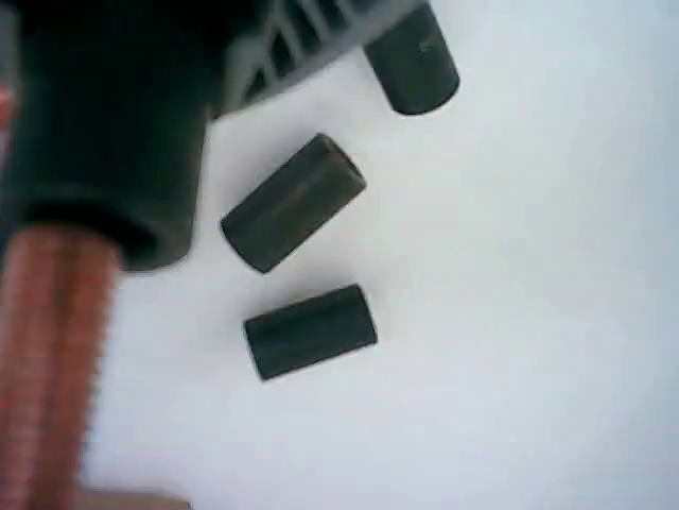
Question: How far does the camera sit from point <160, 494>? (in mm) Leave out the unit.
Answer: 222

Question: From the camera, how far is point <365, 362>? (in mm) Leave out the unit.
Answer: 236

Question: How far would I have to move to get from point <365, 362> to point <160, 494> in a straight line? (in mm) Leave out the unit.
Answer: 112

